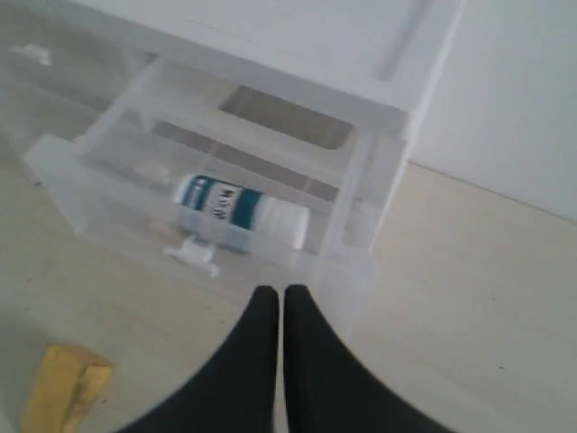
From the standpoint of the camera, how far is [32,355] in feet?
1.187

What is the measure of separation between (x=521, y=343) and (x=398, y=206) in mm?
178

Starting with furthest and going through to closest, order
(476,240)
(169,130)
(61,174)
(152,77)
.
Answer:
(476,240) > (169,130) > (152,77) > (61,174)

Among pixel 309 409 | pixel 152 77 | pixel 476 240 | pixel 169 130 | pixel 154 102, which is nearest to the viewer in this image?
pixel 309 409

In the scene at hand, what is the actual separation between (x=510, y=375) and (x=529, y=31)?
30.2cm

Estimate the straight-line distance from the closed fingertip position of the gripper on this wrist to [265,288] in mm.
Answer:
11

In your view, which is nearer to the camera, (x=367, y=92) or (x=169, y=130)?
(x=367, y=92)

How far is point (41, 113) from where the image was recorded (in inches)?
15.01

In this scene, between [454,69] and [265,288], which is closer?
[265,288]

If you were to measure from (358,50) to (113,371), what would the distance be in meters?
0.304

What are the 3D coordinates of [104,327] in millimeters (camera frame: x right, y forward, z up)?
(-156, 381, -111)

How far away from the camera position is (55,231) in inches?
17.47

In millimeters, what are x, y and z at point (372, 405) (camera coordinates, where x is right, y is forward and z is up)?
(13, 66, -31)

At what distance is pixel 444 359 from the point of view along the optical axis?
1.266 ft

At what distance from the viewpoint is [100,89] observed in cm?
32.6

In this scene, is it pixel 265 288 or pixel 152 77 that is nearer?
pixel 265 288

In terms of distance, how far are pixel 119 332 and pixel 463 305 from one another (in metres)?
0.313

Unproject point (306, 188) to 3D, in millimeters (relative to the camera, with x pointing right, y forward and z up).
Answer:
(13, 304, 6)

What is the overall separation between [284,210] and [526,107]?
33.5cm

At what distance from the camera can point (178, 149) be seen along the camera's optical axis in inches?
13.06

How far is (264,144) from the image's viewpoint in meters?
0.309

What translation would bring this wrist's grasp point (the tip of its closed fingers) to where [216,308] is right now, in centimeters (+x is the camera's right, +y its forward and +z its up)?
(-6.3, 28.1, -6.7)

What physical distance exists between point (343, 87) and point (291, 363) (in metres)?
0.171

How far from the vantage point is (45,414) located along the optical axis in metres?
0.318

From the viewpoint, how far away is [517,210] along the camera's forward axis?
51.2cm

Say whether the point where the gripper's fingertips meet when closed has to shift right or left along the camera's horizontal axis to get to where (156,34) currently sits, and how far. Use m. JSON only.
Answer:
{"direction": "left", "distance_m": 0.074}

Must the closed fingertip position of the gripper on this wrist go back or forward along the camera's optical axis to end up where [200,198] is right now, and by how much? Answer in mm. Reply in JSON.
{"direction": "forward", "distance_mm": 117}
